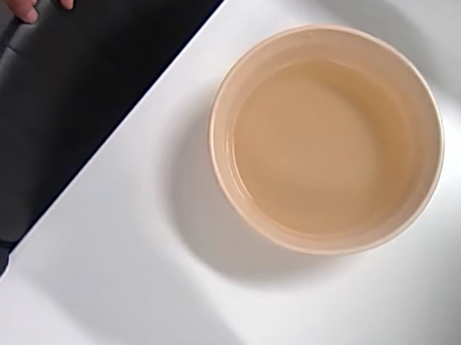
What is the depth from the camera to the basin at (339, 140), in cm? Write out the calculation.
Edges: (207, 139), (443, 139)
True size parallel to the image plane ~ 25.5 cm
Size in pixels = 443 - 207 = 236 px
Focal length ~ 510 px
Depth = focal length * true size / size in pixels = 510 * 25.5 / 236 = 55.1 cm
